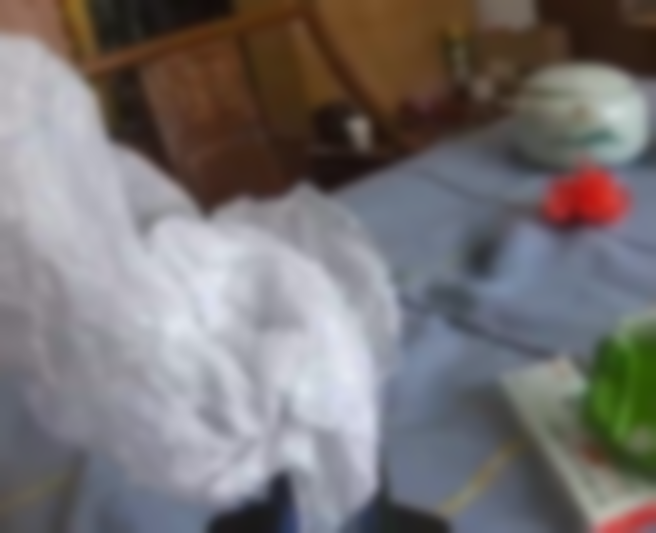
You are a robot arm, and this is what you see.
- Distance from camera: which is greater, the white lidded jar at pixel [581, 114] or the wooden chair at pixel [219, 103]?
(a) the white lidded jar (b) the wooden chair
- (b) the wooden chair
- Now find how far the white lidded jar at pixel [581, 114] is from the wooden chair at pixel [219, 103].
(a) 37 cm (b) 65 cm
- (b) 65 cm
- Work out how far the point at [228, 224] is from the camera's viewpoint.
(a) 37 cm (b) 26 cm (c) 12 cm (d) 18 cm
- (c) 12 cm
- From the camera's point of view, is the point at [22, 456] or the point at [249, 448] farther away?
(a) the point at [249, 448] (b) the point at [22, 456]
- (b) the point at [22, 456]
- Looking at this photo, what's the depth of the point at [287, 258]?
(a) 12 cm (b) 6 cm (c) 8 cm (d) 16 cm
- (a) 12 cm
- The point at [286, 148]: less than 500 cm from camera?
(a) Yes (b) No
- (a) Yes
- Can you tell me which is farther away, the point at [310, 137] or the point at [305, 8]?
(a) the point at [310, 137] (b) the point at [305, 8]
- (a) the point at [310, 137]
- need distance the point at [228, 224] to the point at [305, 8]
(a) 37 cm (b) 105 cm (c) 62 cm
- (b) 105 cm
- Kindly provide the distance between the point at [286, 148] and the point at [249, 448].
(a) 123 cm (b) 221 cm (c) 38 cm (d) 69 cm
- (b) 221 cm
